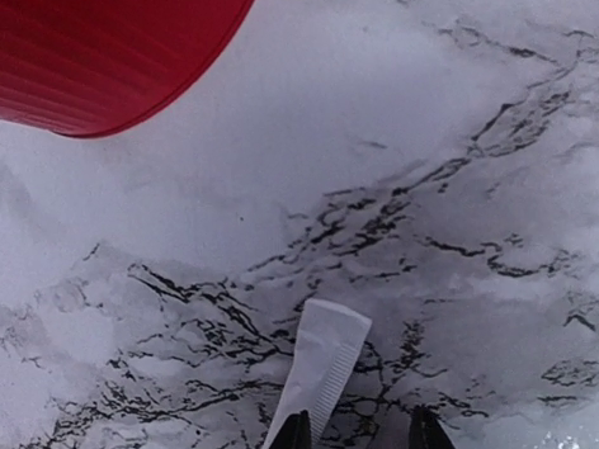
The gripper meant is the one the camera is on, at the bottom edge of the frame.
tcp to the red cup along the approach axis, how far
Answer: approximately 18 millimetres
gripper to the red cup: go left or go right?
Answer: left
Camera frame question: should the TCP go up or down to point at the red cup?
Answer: up
